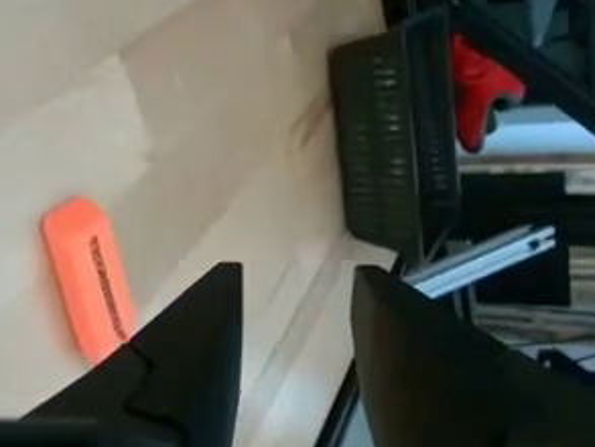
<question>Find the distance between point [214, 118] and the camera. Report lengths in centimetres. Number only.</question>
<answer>30.2</answer>
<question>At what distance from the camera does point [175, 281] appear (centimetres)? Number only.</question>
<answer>28.2</answer>
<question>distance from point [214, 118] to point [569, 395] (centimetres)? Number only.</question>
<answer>25.2</answer>
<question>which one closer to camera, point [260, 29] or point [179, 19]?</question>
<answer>point [179, 19]</answer>
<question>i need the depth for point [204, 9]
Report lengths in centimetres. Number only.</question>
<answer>29.1</answer>
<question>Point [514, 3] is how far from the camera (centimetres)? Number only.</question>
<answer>83.2</answer>
